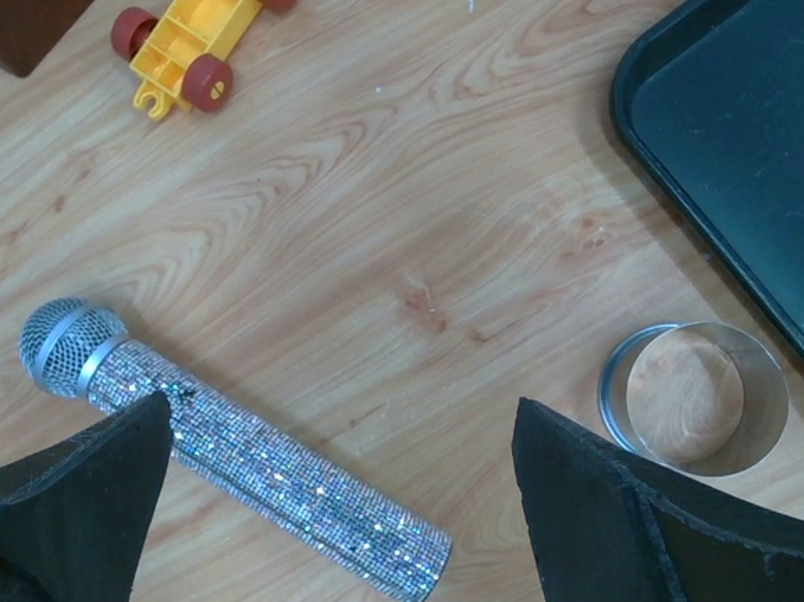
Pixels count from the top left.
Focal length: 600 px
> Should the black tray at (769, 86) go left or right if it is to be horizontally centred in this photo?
left
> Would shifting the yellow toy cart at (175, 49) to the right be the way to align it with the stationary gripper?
yes
